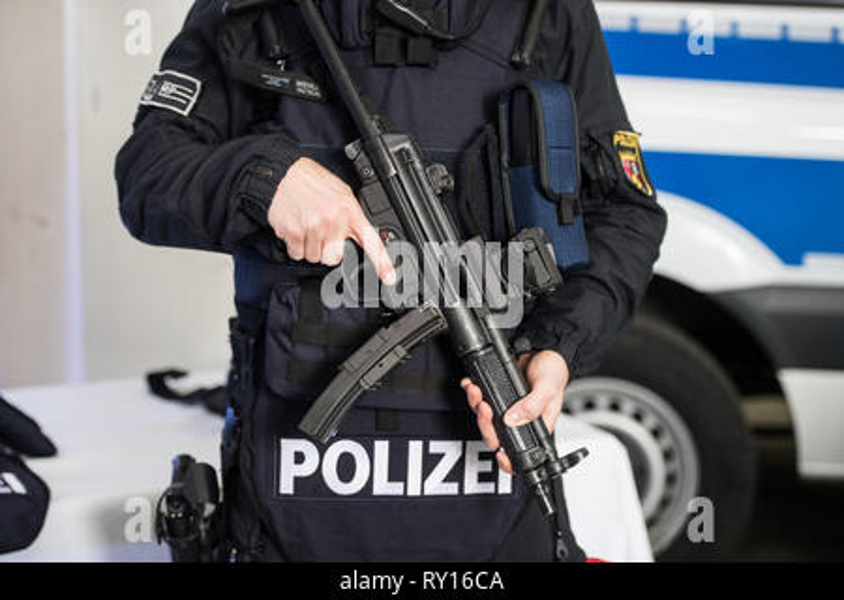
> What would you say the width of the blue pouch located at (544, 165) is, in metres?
0.103 metres
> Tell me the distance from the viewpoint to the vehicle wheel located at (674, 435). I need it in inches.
121.1 inches
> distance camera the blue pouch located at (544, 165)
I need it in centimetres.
175.3 centimetres
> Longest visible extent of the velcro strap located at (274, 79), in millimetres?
136 millimetres
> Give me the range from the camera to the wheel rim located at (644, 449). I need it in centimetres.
303.2 centimetres
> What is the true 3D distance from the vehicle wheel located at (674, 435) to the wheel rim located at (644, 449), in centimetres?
9.3 centimetres
